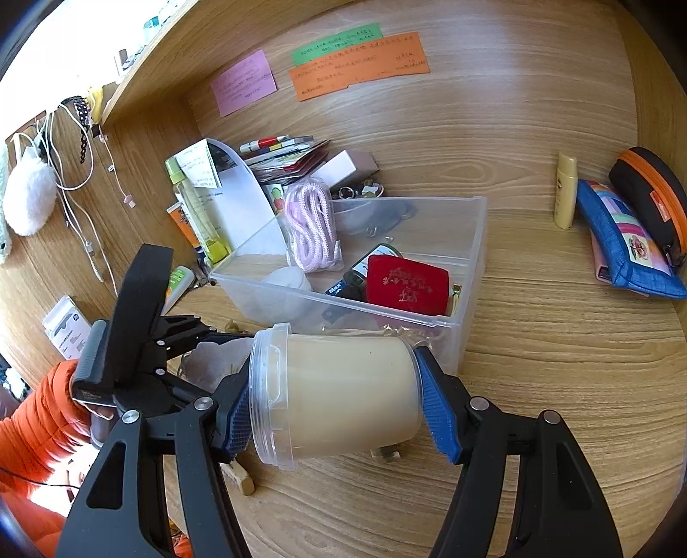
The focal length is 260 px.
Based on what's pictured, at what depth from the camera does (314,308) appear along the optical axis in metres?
0.196

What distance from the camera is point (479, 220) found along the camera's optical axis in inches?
7.56

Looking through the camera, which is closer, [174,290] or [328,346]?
[328,346]

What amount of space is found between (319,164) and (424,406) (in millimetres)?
376

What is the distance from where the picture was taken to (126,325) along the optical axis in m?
0.114

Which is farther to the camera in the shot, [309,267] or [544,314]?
[309,267]

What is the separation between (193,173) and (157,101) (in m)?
0.215

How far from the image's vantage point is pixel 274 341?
98 mm

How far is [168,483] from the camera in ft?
0.505

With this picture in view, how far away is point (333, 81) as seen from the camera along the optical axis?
1.000 feet

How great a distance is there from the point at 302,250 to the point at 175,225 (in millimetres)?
307

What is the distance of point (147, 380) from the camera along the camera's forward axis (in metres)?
0.135

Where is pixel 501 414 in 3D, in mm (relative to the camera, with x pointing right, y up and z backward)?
(51, -41, -65)

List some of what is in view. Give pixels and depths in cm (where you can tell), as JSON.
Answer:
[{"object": "small tube", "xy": [564, 191]}, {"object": "blue pouch", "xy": [627, 240]}, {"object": "black-orange case", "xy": [652, 193]}, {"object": "red case", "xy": [406, 283], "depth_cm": 21.6}, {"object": "cream-filled plastic jar", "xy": [343, 391], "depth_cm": 8.9}, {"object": "bin", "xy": [467, 257]}]

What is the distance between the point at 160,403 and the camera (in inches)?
4.94

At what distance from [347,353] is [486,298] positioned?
0.616ft

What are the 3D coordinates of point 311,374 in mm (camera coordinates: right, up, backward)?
(-10, -31, -90)

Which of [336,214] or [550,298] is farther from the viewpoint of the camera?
[336,214]
